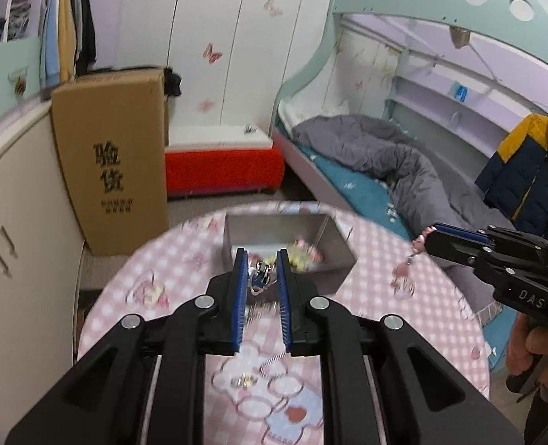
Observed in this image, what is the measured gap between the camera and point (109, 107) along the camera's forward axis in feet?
2.00

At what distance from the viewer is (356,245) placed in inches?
15.31

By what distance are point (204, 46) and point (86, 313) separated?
156.4 centimetres

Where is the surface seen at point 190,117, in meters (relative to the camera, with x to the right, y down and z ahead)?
(-0.548, -0.683, 1.415)

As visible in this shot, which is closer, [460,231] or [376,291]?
[460,231]

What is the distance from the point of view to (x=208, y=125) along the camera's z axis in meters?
1.50

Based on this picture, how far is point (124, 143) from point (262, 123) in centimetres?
112.9

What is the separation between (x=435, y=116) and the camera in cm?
150.6

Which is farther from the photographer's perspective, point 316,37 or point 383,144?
point 316,37

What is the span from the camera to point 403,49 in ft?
5.06

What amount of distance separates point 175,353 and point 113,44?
4.989 ft

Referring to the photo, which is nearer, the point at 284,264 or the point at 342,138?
the point at 284,264

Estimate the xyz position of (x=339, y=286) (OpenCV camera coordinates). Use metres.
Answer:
(0.085, 0.084, 0.298)

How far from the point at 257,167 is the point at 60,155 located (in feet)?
3.64

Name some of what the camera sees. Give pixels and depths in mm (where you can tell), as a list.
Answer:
- bed (359, 186): 1148 mm
- red bench (222, 169): 1376 mm
- tall cardboard box (112, 159): 741 mm
- tin (335, 245): 313 mm
- cream cabinets (6, 237)

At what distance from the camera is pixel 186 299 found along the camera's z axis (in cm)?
26.1

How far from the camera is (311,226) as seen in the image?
340mm

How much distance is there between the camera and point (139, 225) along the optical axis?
0.99m
